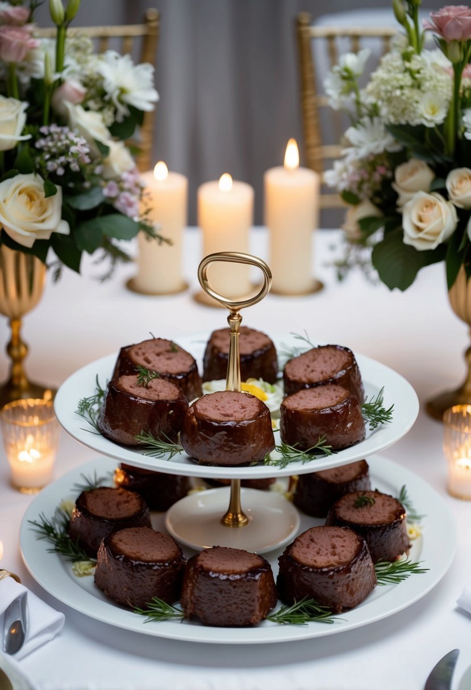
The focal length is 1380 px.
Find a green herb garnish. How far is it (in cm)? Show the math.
Location: (396, 571)
Edge pixels: (375, 572), (428, 568)
Apparent size = √((428 − 375)² + (572 − 568)²) = 53 px
True size ≈ 3.9 cm
Depth = focal length × true size ÷ apparent size = 1380 × 3.9 ÷ 53 = 101.5 cm
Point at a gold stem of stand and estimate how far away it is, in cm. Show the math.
Location: (233, 349)
Edge pixels: (233, 252), (236, 525)
Apparent size = √((236 − 233)² + (525 − 252)²) = 273 px
True size ≈ 19.9 cm
Depth = focal length × true size ÷ apparent size = 1380 × 19.9 ÷ 273 = 100.6 cm
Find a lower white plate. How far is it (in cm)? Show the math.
Location: (265, 632)
Edge pixels: (34, 573), (451, 559)
Apparent size = √((451 − 34)² + (573 − 559)²) = 417 px
True size ≈ 30.6 cm
Depth = focal length × true size ÷ apparent size = 1380 × 30.6 ÷ 417 = 101.3 cm
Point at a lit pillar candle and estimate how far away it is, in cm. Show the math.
Location: (291, 223)
Edge pixels: (291, 139), (291, 293)
Apparent size = 293 − 139 = 154 px
True size ≈ 17.5 cm
Depth = focal length × true size ÷ apparent size = 1380 × 17.5 ÷ 154 = 156.8 cm
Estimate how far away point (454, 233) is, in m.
1.219
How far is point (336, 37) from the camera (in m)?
1.931
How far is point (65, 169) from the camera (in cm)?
124.3
